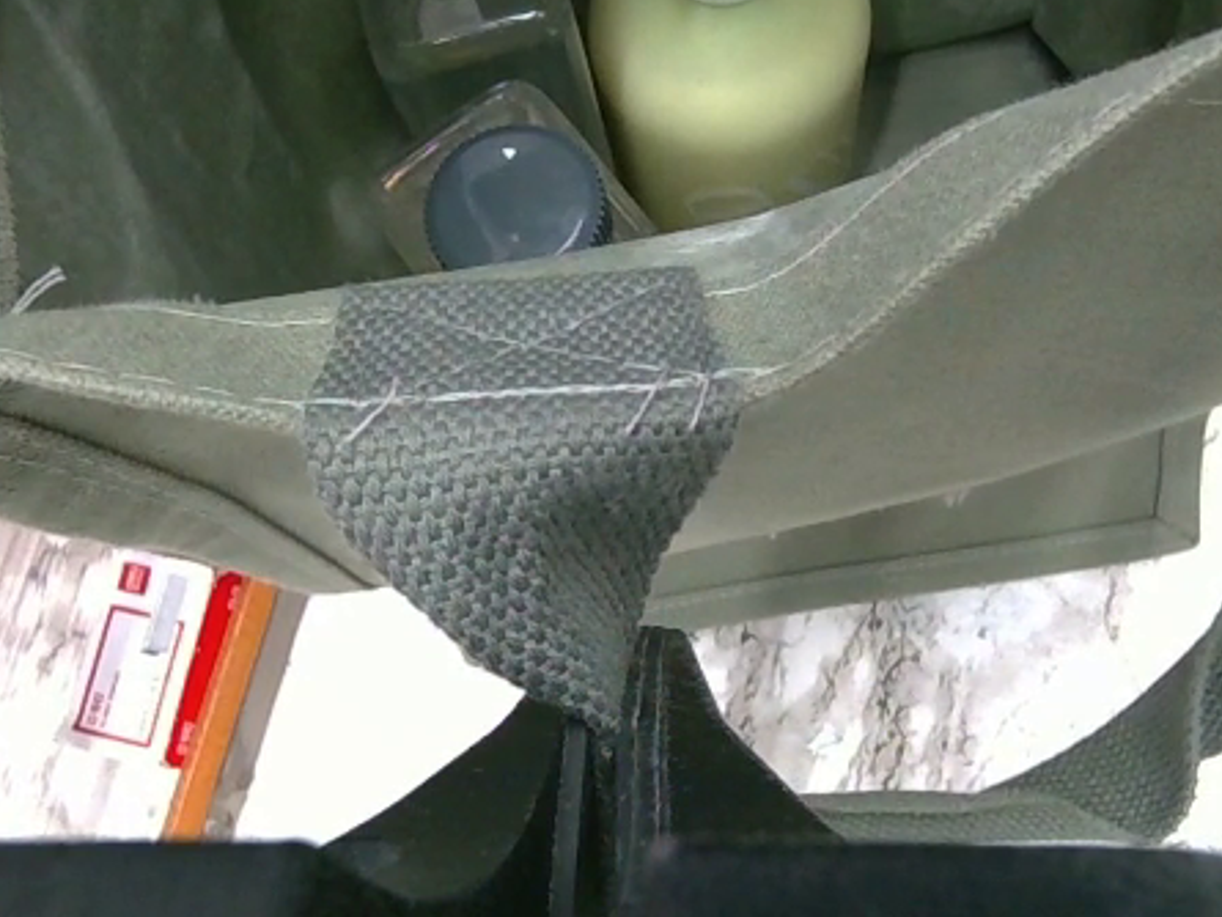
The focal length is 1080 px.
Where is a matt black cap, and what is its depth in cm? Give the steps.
Pixel: (517, 196)
Edge pixels: (426, 207), (599, 180)
Size in the image = sqrt((599 - 426)^2 + (207 - 180)^2) = 175 px
Physical size: about 3.4 cm
Distance = focal length * physical size / size in the image = 1080 * 3.4 / 175 = 21.0 cm
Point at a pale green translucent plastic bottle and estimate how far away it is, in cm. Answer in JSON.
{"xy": [726, 67], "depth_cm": 27.3}
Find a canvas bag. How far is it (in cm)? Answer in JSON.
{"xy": [78, 67], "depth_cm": 15.2}
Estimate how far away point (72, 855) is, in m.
0.033
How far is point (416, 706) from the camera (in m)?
0.369
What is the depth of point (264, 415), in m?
0.090
